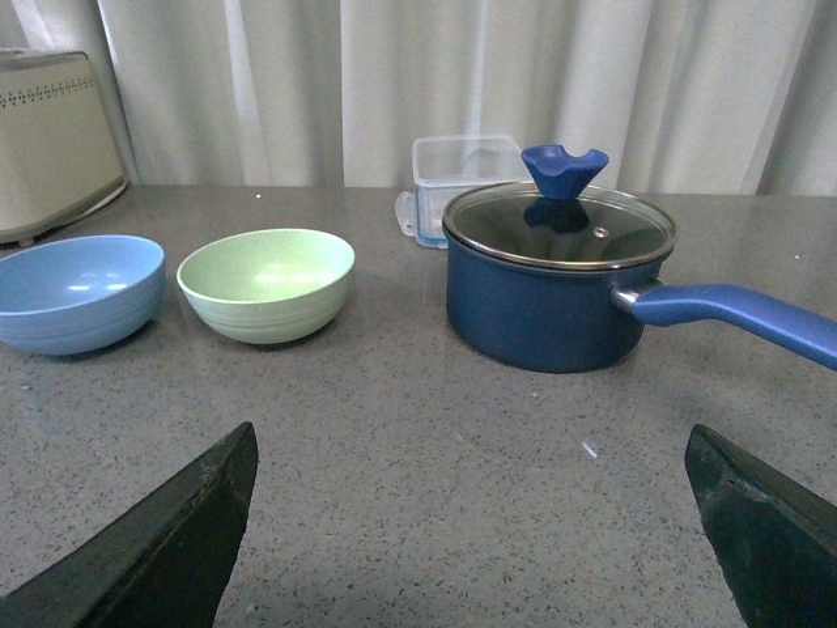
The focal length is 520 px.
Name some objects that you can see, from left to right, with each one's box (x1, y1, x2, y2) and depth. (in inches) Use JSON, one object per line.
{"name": "light blue bowl", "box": [0, 236, 165, 356], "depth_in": 17.2}
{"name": "white curtain", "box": [0, 0, 837, 195], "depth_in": 27.4}
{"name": "beige toaster", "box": [0, 50, 126, 243], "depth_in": 23.6}
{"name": "light green bowl", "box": [177, 229, 354, 344], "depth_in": 17.8}
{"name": "clear plastic container", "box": [395, 135, 531, 249], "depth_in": 28.7}
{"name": "blue pot with lid", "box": [442, 145, 837, 373], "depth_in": 12.6}

